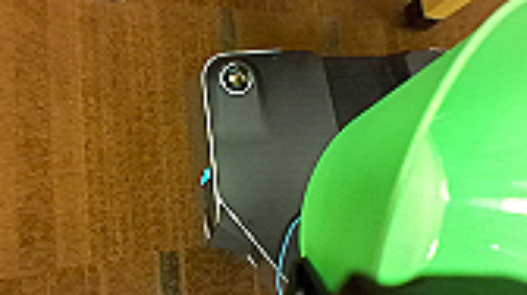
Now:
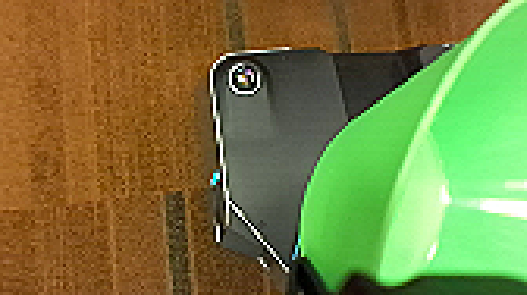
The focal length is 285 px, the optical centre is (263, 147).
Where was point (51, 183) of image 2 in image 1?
[40, 249]
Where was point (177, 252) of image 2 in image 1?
out of view
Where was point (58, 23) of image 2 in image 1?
[47, 78]
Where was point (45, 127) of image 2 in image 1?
[33, 188]
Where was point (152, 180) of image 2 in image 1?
[145, 240]
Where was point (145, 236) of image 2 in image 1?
out of view
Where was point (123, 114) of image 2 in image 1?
[116, 172]
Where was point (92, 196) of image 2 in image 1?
[83, 259]
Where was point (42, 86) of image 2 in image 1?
[30, 145]
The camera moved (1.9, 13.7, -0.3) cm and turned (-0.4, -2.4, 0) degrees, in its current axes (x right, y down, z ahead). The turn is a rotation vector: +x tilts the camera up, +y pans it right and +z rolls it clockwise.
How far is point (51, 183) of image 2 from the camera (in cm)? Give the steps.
Match in image 1: (40, 249)
Lens distortion: small
With the camera's turn undone = (40, 249) rotated by (0.4, 2.4, 0) degrees = (59, 244)
Shift in y = 244 - 183 = 61 px
Pixels from centre = 244 - 147 = 97 px
Depth = (focal length * move down - pixels from centre * move ahead) / shift = (285 * 13.7 - 97 * (-0.3)) / 61 = (3904.5 - (-29.1)) / 61 = 3933.6 / 61 = 64.5 cm
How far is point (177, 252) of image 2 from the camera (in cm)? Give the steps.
Match in image 1: out of view, so can't triangulate
Estimated depth ≈ 68.9 cm
